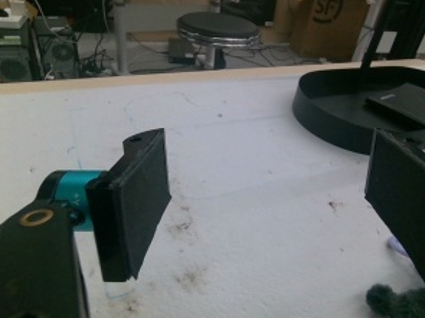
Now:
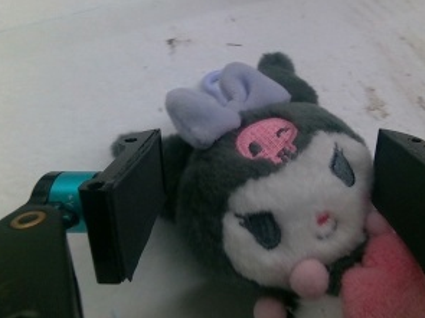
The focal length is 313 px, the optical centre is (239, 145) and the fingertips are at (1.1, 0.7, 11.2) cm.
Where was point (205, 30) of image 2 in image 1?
[349, 197]
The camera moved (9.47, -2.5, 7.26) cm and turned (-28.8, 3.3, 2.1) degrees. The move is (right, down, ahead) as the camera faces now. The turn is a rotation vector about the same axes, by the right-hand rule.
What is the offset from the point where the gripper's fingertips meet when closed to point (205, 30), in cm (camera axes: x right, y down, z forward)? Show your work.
Same point in image 1: (349, 197)
Lens distortion: small
With the camera's turn undone = (349, 197) rotated by (28.8, -3.3, -2.1) degrees = (332, 31)
Shift in x = 332 − 205 = 127 px
Pixels from centre = 332 − 239 = 93 px
Depth = (focal length × move right − pixels from centre × move ahead) / shift = (313 × 9.47 − 93 × 7.26) / 127 = (2964.11 − 675.18) / 127 = 2288.93 / 127 = 18.0 cm
Right of the camera = (x − centre x) × depth / focal length = (205 − 239) × 18.0 / 313 = -2.0 cm
Down from the camera = (y − centre y) × depth / focal length = (30 − 145) × 18.0 / 313 = -6.6 cm
From the fingertips = (right, down, depth) − fingertips = (-2.0, -6.6, 18.0) − (1.1, 0.7, 11.2) = (-3.1, -7.3, 6.8) cm
Between the fingers? no
